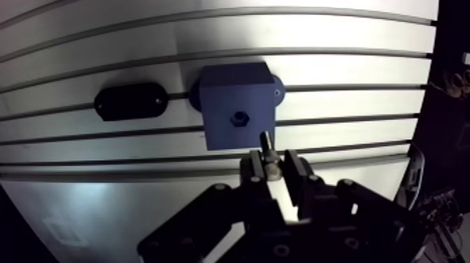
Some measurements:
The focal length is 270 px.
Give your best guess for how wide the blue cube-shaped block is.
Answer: 0.073 m
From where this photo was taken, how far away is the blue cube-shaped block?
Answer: 0.257 m
